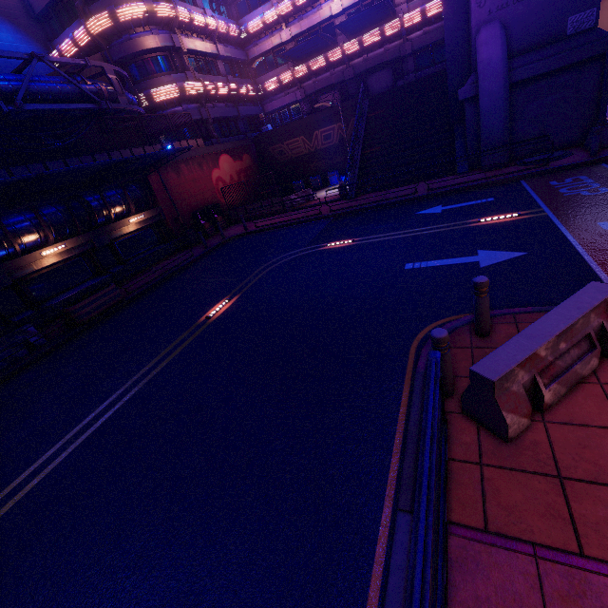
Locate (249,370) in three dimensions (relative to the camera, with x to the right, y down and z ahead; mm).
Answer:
(-1202, 1453, 6691)

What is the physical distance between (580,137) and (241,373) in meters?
19.2

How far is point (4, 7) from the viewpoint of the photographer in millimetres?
20812

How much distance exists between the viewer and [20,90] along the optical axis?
42.0ft

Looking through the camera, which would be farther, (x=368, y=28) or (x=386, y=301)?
(x=368, y=28)

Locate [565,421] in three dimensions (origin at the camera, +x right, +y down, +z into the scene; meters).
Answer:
(3.09, 1.38, 3.58)

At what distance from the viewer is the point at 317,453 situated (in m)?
4.39

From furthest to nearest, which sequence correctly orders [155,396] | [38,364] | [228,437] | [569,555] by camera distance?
[38,364]
[155,396]
[228,437]
[569,555]

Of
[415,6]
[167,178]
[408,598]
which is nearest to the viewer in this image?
[408,598]

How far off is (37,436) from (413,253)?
10888 mm

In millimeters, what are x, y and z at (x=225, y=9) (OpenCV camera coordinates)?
(-7372, -27656, 28594)

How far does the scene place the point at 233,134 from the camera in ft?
93.9

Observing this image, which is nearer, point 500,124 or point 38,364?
point 38,364

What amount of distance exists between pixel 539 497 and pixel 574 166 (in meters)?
14.8

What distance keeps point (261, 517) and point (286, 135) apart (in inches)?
1208

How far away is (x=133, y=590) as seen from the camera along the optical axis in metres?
3.53

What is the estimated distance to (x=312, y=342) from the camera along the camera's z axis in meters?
6.92

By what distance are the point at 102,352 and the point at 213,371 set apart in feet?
17.5

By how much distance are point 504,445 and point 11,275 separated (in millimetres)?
18469

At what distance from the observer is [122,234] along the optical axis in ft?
59.0

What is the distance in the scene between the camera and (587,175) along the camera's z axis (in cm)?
1123

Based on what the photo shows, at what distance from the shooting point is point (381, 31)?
2494 cm
